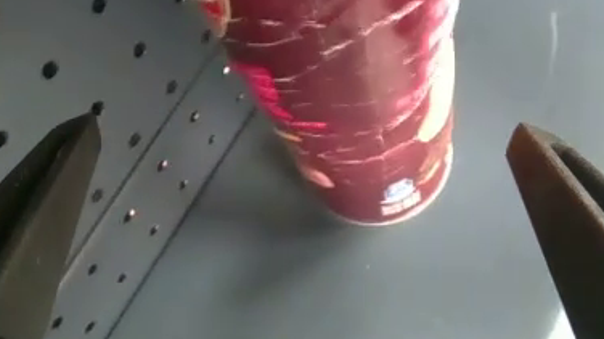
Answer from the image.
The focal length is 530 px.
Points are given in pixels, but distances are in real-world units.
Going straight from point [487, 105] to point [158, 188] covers 153 mm.
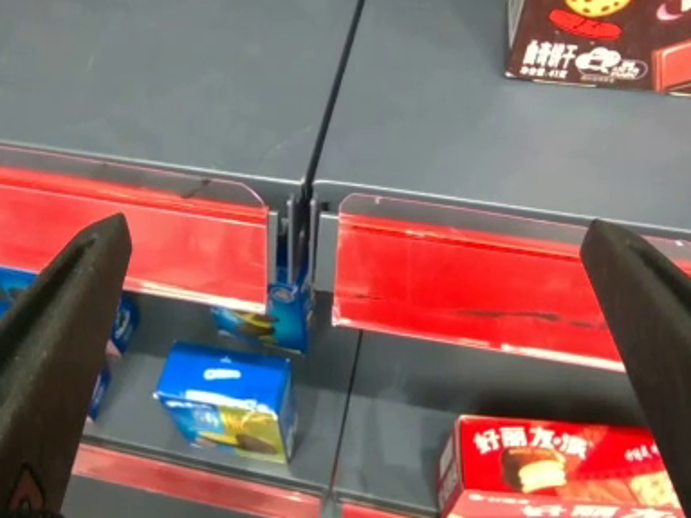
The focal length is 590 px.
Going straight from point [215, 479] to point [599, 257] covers 504 mm.
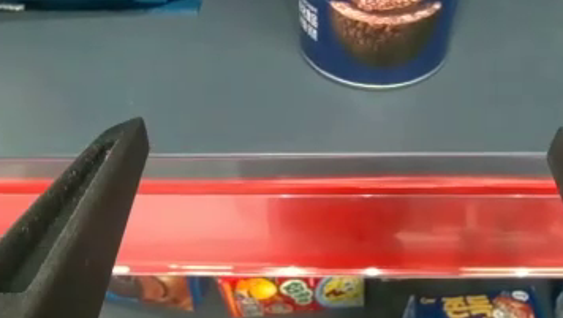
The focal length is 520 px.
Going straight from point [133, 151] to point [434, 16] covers 126 mm.
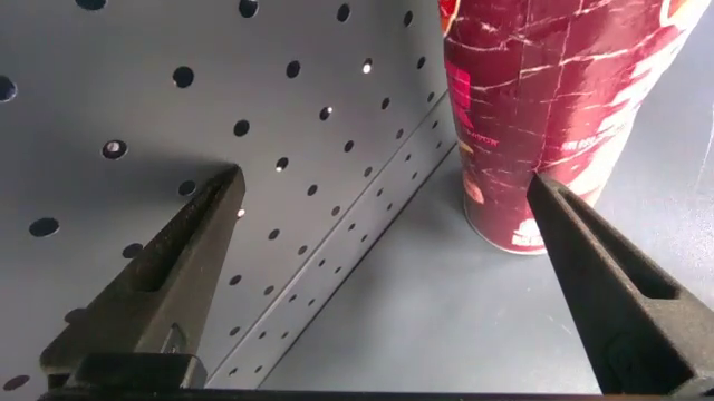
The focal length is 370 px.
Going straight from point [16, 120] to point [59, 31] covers 20 mm.
